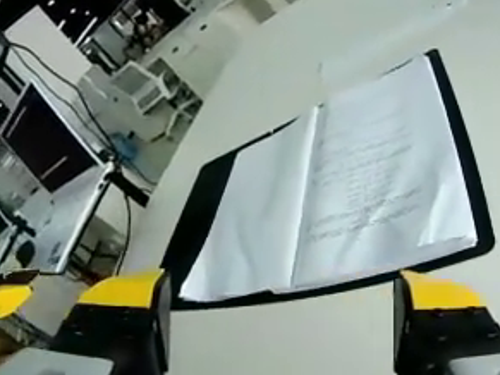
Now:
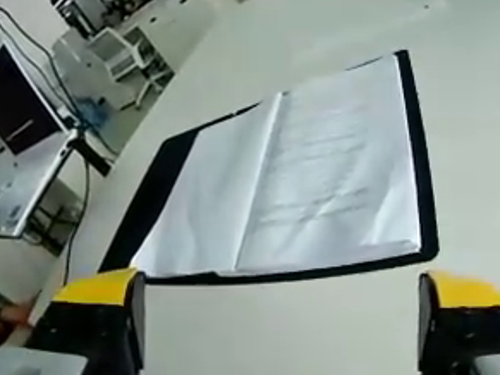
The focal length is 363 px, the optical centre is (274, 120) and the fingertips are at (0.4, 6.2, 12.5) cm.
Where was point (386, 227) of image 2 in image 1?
[441, 225]
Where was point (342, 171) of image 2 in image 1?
[390, 175]
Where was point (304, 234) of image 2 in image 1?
[359, 242]
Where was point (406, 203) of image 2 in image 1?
[458, 200]
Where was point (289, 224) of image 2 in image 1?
[342, 234]
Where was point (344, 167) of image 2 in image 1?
[391, 171]
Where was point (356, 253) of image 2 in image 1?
[413, 255]
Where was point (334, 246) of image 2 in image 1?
[390, 251]
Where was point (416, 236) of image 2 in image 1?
[471, 231]
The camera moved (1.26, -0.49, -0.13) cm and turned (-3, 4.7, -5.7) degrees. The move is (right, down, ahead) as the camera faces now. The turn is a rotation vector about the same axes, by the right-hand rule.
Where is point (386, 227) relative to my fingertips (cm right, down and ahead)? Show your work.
In image 1: (441, 225)
Lens distortion: too large to triangulate
Depth by eye ~ 28.5 cm
Right of the camera ~ 9.4 cm
Down from the camera ~ 8.9 cm
From the fingertips = (right, down, depth) - fingertips = (9.4, 8.9, 28.5) - (0.4, 6.2, 12.5) = (9.0, 2.7, 16.0) cm
Between the fingers? no
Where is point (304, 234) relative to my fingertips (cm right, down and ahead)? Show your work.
In image 1: (359, 242)
Lens distortion: too large to triangulate
Depth by eye ~ 33.1 cm
Right of the camera ~ 2.9 cm
Down from the camera ~ 10.8 cm
From the fingertips = (right, down, depth) - fingertips = (2.9, 10.8, 33.1) - (0.4, 6.2, 12.5) = (2.5, 4.6, 20.6) cm
Between the fingers? no
